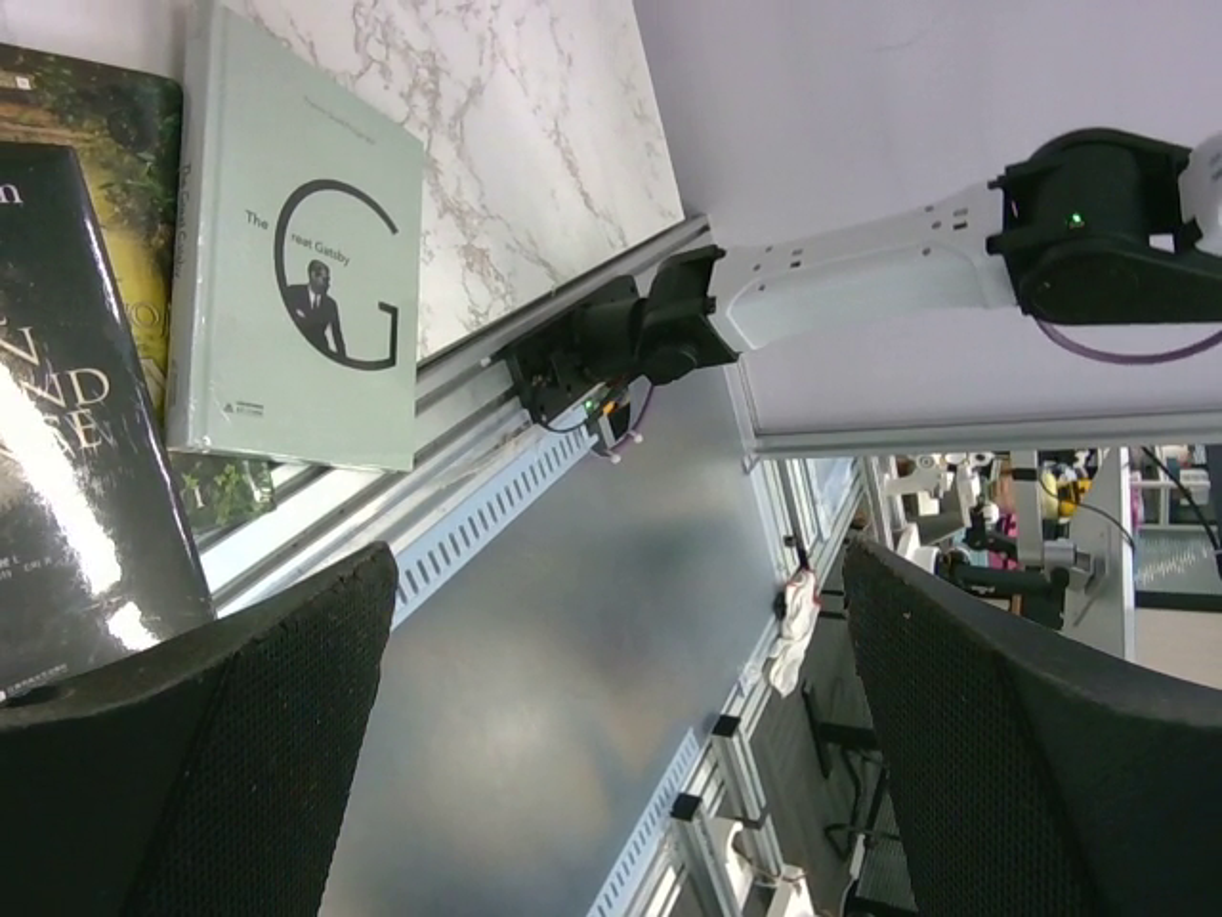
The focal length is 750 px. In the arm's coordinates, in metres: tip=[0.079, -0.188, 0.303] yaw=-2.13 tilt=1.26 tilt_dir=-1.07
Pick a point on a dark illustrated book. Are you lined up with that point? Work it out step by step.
Dark illustrated book: at (100, 564)
Spot straight below the gripper: (60, 546)
Error right in the picture ≈ 0.015 m
Error up in the picture ≈ -0.007 m
Picture right, in the arm's axes = (cos(yaw), sin(yaw)) = (cos(-2.13), sin(-2.13)) = (-0.531, -0.848)
Picture up, in the arm's axes = (-sin(yaw), cos(yaw)) = (0.848, -0.531)
Move = error right × picture right + error up × picture up = 0.015 × (-0.531, -0.848) + (-0.007) × (0.848, -0.531) = (-0.014, -0.009) m
New position = tip + move = (0.079, -0.188) + (-0.014, -0.009) = (0.065, -0.197) m
Length of the move = √((-0.014)² + (-0.009)²) = 0.017 m
Lined up (within 0.02 m)? 0.017 < 0.02, so yes
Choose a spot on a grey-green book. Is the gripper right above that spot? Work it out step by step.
Grey-green book: at (298, 195)
Spot straight below the gripper: (60, 546)
Error right in the picture ≈ 0.096 m
Error up in the picture ≈ 0.183 m
Picture right, in the arm's axes = (cos(yaw), sin(yaw)) = (cos(-2.13), sin(-2.13)) = (-0.531, -0.848)
Picture up, in the arm's axes = (-sin(yaw), cos(yaw)) = (0.848, -0.531)
Move = error right × picture right + error up × picture up = 0.096 × (-0.531, -0.848) + 0.183 × (0.848, -0.531) = (0.104, -0.179) m
New position = tip + move = (0.079, -0.188) + (0.104, -0.179) = (0.183, -0.367) m
Length of the move = √(0.104² + (-0.179)²) = 0.207 m
Lined up (within 0.02 m)? 0.207 ≥ 0.02, so no
